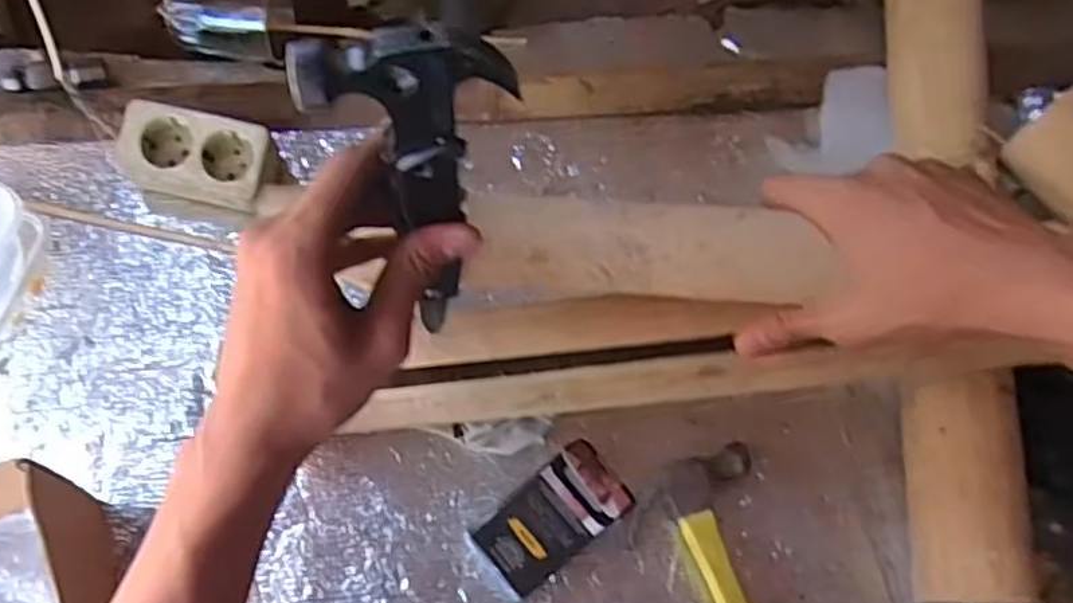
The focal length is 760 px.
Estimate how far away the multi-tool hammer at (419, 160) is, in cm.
33.5
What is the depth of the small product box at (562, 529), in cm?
50.1
